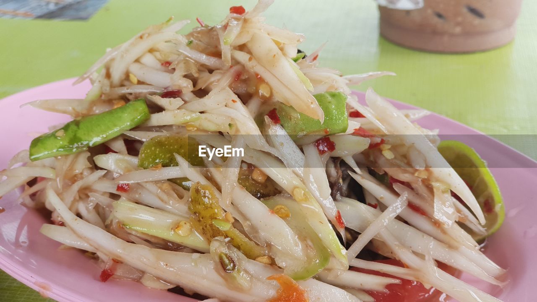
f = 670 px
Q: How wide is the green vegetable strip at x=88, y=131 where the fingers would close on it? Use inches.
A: 0.4
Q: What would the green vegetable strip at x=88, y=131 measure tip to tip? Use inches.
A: 1.8
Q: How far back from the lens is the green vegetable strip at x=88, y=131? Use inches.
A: 9.5
